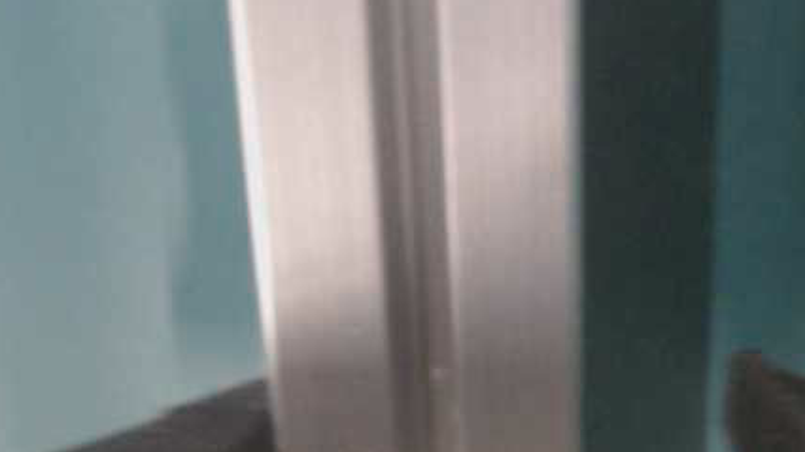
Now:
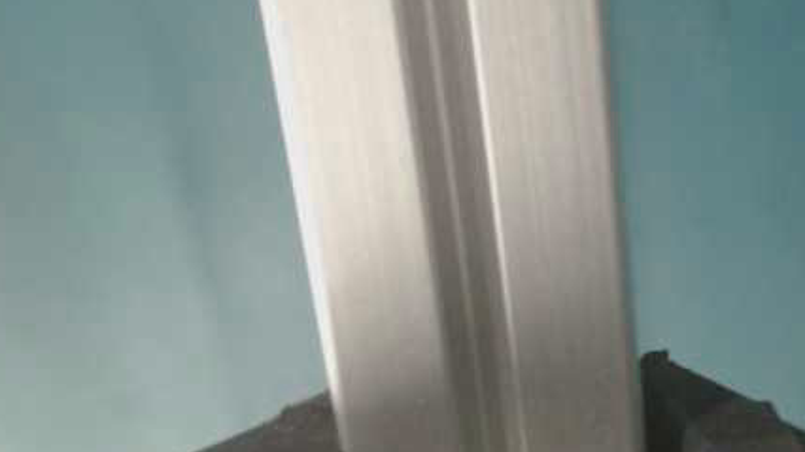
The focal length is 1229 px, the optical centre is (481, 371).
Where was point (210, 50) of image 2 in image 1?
out of view
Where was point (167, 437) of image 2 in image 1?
out of view
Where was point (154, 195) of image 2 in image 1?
out of view
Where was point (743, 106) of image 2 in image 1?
out of view
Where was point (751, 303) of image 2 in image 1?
out of view
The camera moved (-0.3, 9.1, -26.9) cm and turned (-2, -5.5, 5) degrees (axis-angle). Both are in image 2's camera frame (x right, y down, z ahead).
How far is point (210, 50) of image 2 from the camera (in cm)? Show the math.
Same point in image 1: out of view, so can't triangulate
Depth by eye ≈ 44.2 cm
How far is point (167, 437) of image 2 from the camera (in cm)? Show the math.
Same point in image 1: out of view, so can't triangulate
Depth by eye ≈ 50.0 cm
